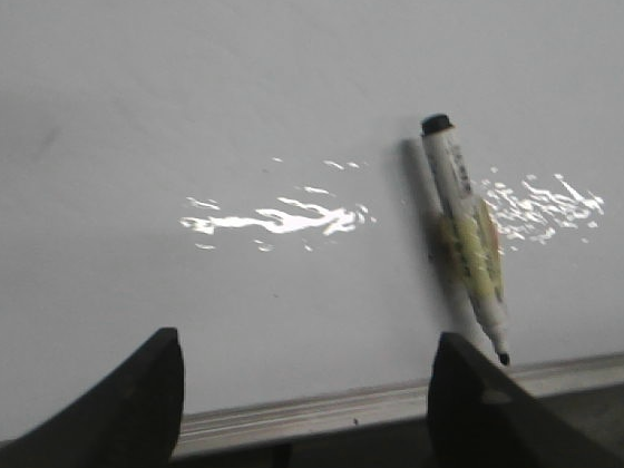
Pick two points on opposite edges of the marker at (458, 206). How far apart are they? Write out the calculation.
Actual size ≈ 10.6 cm
Opposite edges: (425, 121), (506, 324)
Apparent size = √((506 − 425)² + (324 − 121)²) = 219 px
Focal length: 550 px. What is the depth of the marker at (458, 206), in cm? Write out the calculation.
Depth = focal length × actual size ÷ apparent size = 550 × 10.6 ÷ 219 = 26.6 cm
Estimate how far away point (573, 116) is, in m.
0.299
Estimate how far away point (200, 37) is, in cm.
24.3
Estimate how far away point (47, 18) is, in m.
0.226
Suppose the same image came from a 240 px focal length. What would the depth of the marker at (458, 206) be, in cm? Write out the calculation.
Depth = focal length × actual size ÷ apparent size = 240 × 10.6 ÷ 219 = 11.6 cm
